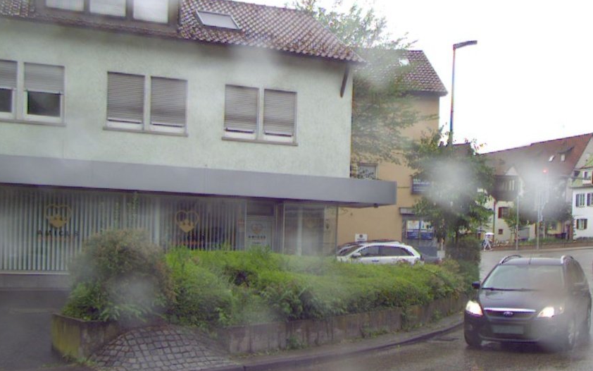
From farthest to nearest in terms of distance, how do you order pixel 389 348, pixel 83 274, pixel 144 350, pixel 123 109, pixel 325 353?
pixel 123 109 > pixel 389 348 > pixel 325 353 > pixel 83 274 > pixel 144 350

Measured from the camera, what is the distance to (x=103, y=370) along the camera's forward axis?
8634 mm

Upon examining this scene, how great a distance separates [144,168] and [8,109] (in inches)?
146

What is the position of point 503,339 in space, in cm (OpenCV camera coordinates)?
(351, 252, 1167)

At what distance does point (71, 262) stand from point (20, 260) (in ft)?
29.7

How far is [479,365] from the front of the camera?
11.8m

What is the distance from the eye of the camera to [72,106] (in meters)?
18.4

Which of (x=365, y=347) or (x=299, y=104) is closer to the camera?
(x=365, y=347)

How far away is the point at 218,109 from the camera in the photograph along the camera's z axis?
65.2 ft

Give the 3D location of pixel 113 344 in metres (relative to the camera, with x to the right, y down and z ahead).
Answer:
(-2.43, 2.01, 8.97)

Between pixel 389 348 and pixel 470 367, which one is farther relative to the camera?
pixel 389 348

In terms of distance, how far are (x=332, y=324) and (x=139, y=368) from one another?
398 centimetres

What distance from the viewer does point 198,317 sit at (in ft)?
33.4

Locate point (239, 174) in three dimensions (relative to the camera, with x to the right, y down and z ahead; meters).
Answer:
(-1.58, -0.28, 19.11)

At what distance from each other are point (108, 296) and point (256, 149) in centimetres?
1134

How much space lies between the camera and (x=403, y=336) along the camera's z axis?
1258cm

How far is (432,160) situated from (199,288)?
36.7 ft

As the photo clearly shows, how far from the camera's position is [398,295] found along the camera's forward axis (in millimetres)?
13869

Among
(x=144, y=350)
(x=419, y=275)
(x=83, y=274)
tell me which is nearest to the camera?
(x=144, y=350)

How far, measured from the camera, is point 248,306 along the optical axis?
36.1ft

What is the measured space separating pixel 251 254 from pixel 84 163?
6.39 m

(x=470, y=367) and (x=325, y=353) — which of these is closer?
(x=325, y=353)

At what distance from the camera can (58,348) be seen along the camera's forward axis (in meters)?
9.30
